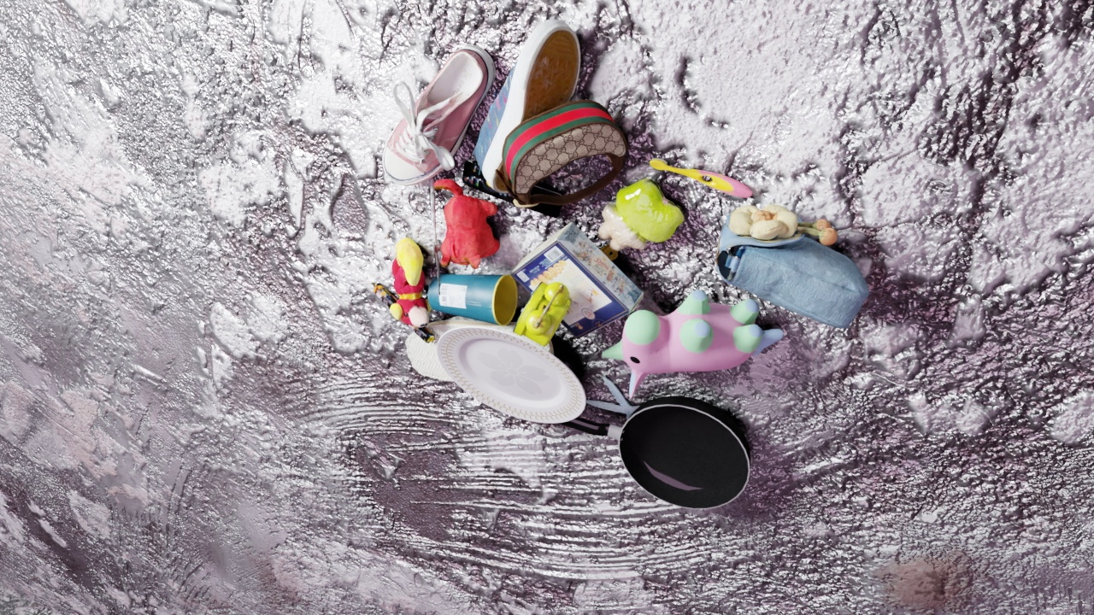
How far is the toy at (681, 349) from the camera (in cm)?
108.9
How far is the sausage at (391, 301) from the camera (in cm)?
126.7
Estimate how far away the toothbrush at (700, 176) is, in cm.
100.1
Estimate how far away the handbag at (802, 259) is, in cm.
96.4
